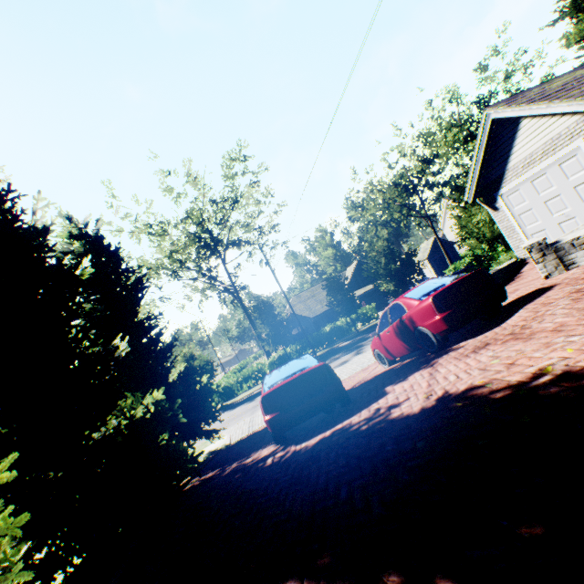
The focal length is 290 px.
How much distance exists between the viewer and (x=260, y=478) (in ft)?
16.6

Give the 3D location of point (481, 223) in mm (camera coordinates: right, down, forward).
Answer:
(12462, -4534, 19219)

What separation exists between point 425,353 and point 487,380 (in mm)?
3853

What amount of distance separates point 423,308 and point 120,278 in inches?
507

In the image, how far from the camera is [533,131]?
10.1 metres

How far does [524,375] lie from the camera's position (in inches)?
132

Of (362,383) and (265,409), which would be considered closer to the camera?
(265,409)

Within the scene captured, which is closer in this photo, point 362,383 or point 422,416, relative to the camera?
point 422,416

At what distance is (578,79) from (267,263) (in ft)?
73.6

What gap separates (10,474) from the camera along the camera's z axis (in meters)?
2.93

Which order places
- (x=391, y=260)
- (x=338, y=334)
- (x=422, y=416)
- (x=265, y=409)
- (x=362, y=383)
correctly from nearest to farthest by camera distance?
(x=422, y=416), (x=265, y=409), (x=362, y=383), (x=391, y=260), (x=338, y=334)

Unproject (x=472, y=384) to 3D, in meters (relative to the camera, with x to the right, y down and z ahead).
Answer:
(2.32, 1.19, 3.77)

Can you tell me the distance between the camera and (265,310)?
2612 cm

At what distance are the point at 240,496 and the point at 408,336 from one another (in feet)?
16.8

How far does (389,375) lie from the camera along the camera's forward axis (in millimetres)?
7309

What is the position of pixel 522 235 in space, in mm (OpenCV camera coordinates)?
(9586, -2335, 12148)

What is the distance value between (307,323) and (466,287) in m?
33.7

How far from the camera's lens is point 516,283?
1081 cm

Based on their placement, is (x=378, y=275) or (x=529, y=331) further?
(x=378, y=275)

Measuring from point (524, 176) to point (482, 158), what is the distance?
1663mm

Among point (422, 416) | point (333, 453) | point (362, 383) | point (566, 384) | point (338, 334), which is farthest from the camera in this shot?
point (338, 334)

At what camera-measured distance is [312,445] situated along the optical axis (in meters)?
5.16

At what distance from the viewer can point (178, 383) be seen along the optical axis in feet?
40.3
